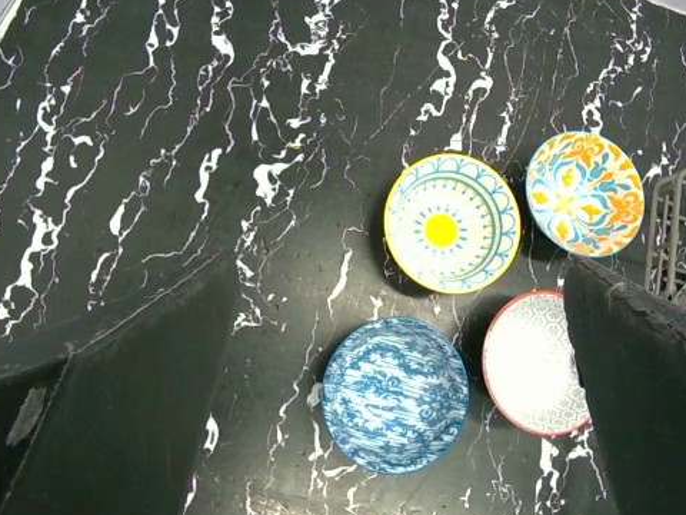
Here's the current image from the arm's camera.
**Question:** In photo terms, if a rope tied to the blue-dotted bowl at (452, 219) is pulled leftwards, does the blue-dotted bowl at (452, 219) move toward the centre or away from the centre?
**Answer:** toward the centre

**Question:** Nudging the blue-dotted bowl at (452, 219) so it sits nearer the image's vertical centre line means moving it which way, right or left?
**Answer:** left

